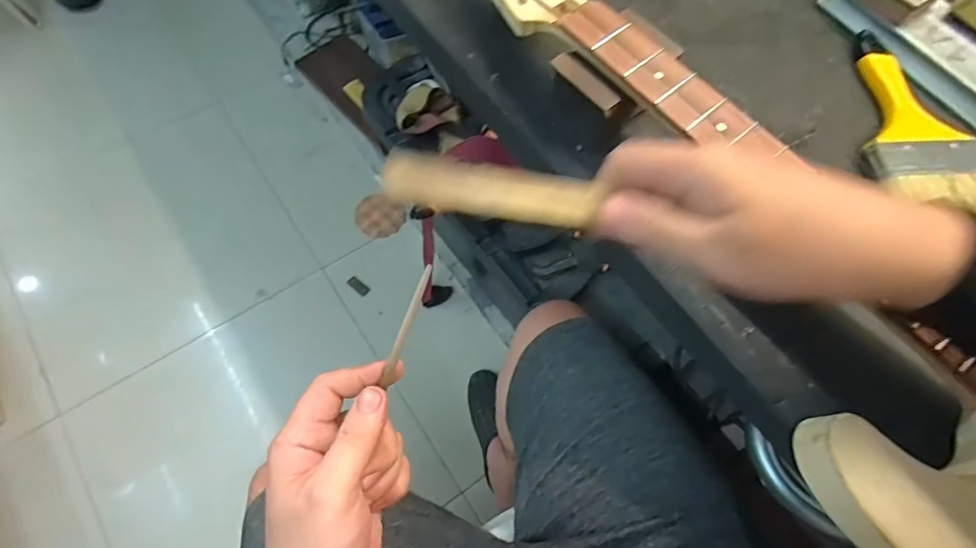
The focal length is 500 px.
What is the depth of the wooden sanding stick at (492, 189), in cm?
27.7
